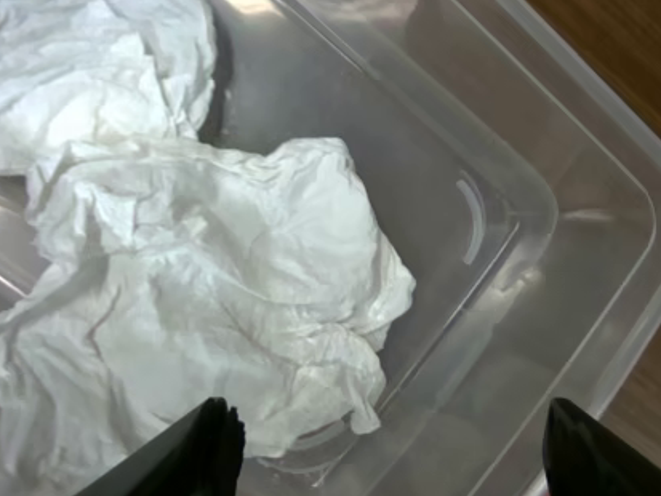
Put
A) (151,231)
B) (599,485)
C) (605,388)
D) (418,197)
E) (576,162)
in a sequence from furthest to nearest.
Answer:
(418,197), (151,231), (576,162), (605,388), (599,485)

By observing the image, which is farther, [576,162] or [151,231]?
[151,231]

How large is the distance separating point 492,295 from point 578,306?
71 mm

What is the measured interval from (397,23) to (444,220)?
88mm

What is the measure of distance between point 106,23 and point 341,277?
133mm

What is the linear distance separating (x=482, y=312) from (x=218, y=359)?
0.118 metres

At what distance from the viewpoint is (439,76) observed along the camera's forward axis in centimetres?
22.4

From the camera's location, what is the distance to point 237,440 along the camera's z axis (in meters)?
0.100

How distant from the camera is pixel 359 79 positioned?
229mm

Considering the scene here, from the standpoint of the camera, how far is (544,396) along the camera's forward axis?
0.145 metres

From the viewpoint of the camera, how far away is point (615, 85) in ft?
0.795

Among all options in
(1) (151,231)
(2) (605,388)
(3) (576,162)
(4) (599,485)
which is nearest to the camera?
(4) (599,485)

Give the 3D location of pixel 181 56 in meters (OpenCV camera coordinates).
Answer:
(-0.056, -0.073, 0.206)

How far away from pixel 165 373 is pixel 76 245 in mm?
55

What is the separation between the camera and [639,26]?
241mm

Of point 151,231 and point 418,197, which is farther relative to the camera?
point 418,197

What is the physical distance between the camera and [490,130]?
228 mm

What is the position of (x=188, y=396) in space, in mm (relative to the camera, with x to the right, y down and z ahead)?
(-52, 55, 200)

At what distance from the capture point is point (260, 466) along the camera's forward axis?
23.8 centimetres

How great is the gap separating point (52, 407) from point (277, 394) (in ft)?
0.253

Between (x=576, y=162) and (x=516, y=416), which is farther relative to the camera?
(x=576, y=162)

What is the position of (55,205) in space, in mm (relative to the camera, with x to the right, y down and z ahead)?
(-97, -15, 197)

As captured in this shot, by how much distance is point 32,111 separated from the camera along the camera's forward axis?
19.9 centimetres
